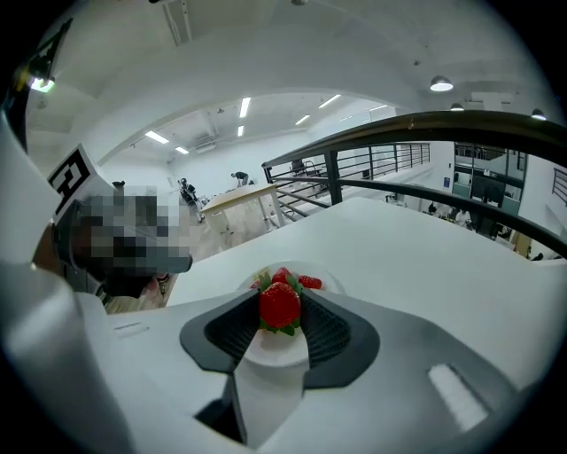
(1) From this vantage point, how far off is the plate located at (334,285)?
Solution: Roughly 173 mm
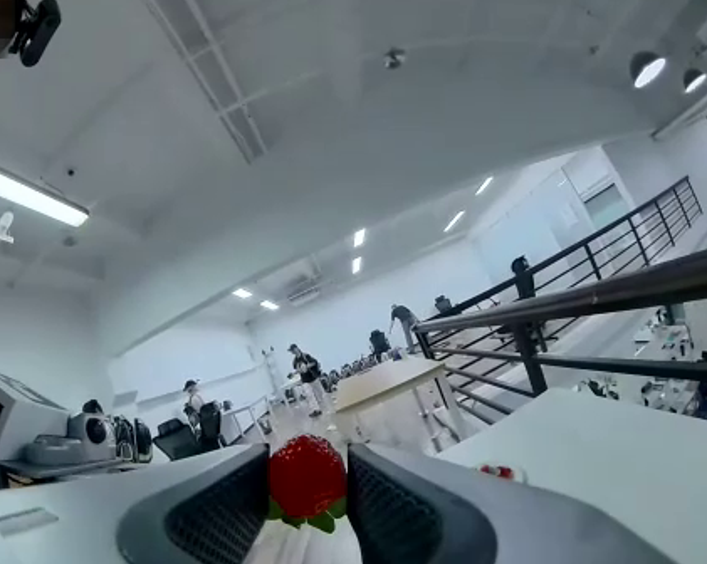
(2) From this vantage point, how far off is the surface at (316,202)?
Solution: Roughly 2637 mm
